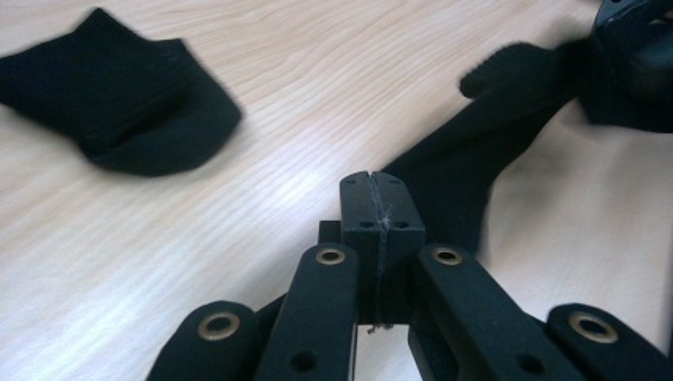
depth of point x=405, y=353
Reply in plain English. From the lens, point x=405, y=353 is about 134 mm away.
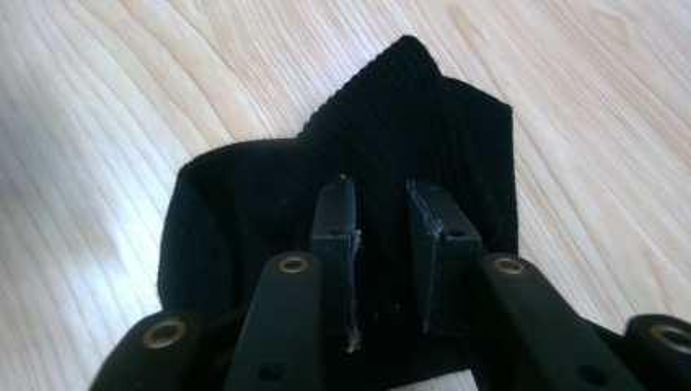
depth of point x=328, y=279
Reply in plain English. From the lens, point x=328, y=279 is about 74 mm away.
